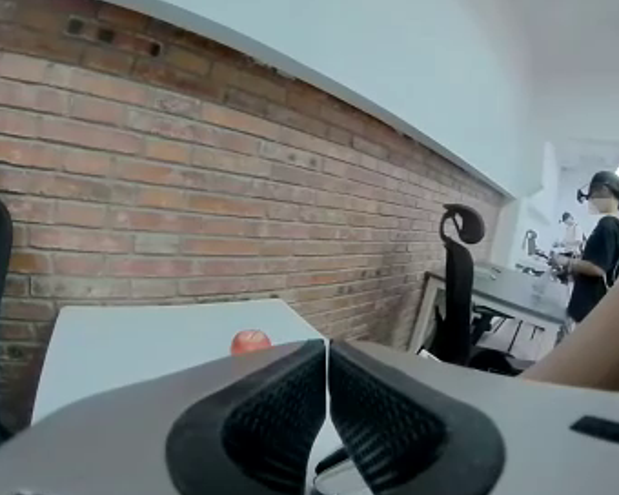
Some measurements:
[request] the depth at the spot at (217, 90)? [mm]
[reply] About 633 mm.
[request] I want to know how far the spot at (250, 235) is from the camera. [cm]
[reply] About 82.6 cm.
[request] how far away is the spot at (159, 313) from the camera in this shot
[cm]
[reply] About 66.0 cm.
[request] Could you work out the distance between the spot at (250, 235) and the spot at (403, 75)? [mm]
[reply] About 797 mm.
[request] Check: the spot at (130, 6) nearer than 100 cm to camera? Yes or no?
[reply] Yes.
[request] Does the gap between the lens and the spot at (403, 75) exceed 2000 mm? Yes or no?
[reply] No.
